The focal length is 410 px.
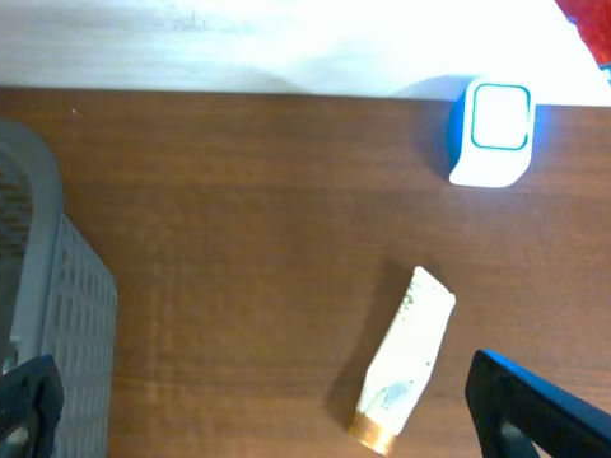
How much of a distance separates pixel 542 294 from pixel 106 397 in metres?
0.564

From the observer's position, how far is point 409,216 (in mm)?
588

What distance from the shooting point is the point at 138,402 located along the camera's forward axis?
480 mm

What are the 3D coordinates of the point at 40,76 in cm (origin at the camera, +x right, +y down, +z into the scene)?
(-40.2, -23.1, 58.8)

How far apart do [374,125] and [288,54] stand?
16.7 centimetres

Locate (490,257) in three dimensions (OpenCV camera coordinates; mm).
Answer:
(247, 39, 579)

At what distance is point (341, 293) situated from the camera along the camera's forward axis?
0.545 meters

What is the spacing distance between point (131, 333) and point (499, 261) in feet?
1.619

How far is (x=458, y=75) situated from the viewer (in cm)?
60.3

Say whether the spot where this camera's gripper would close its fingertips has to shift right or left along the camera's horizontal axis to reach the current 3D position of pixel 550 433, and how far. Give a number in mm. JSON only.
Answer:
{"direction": "right", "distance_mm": 48}

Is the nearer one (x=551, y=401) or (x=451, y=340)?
(x=551, y=401)

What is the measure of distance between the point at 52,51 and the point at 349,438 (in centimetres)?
63.9

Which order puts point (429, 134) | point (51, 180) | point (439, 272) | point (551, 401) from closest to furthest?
1. point (551, 401)
2. point (51, 180)
3. point (439, 272)
4. point (429, 134)

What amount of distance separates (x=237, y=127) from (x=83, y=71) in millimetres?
242

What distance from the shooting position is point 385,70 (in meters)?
0.591

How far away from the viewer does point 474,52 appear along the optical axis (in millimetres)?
560

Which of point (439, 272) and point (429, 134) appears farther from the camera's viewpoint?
point (429, 134)

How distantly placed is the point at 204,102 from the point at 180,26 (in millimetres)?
130

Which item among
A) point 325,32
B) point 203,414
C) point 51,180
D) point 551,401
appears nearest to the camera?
point 551,401

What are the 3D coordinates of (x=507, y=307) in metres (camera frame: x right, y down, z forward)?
(0.260, 0.102, 0.558)

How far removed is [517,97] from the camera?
55.7 cm

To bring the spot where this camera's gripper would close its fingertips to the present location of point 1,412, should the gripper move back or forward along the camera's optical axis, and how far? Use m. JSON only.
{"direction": "back", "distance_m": 0.022}

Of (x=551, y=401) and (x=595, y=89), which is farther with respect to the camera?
(x=595, y=89)

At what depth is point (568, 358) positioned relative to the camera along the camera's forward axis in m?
0.544

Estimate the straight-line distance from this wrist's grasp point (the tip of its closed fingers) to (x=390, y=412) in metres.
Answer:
0.427

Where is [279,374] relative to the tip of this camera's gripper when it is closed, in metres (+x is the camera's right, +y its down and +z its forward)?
(-0.023, 0.145, 0.411)

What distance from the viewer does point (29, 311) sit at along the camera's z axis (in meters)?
0.235
